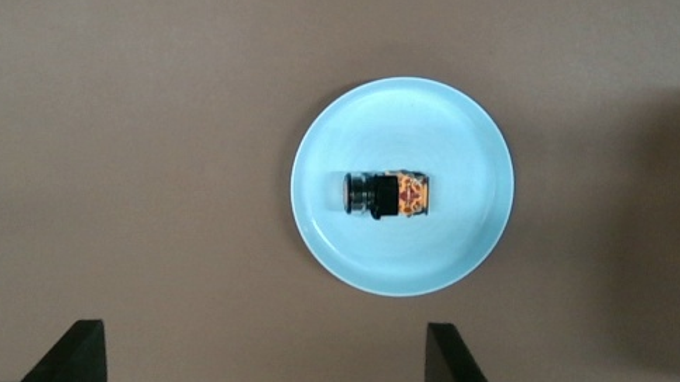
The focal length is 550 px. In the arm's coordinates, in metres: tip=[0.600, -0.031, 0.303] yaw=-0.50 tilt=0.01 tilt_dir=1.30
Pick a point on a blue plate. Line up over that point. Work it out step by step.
Blue plate: pixel (399, 122)
Where the gripper would land: (289, 191)
Error right in the image ≈ 0.094 m
Error up in the image ≈ 0.057 m
Image right, in the arm's axes = (cos(yaw), sin(yaw)) = (cos(-0.50), sin(-0.50)) = (0.878, -0.479)
Image up, in the arm's axes = (-sin(yaw), cos(yaw)) = (0.479, 0.878)
Move = error right × image right + error up × image up = 0.094 × (0.878, -0.479) + 0.057 × (0.479, 0.878) = (0.110, 0.005) m
Goal = tip + move = (0.600, -0.031) + (0.110, 0.005) = (0.710, -0.026) m
Distance to move = √(0.110² + 0.005²) = 0.110 m
Lined up already (within 0.02 m)? 0.110 ≥ 0.02, so no
